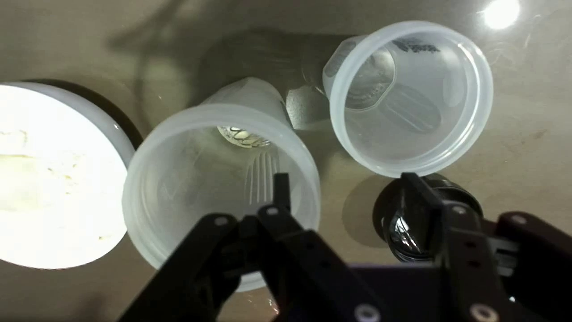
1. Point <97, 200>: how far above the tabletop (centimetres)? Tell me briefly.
It's 6.5 centimeters up.
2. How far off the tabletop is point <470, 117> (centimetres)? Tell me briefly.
It's 12.5 centimeters up.
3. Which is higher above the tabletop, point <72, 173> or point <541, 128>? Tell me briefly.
Point <72, 173> is higher.
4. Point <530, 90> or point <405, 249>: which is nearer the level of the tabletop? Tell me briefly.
It's point <530, 90>.
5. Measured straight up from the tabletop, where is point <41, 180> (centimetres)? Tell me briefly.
Its height is 6.8 centimeters.
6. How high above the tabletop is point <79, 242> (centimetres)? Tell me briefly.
It's 6.6 centimeters up.
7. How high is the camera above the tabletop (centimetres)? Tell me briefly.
It's 31.3 centimeters up.
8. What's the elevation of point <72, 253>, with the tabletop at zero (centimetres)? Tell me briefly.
It's 6.6 centimeters up.
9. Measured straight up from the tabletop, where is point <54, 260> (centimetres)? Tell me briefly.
Its height is 6.8 centimeters.
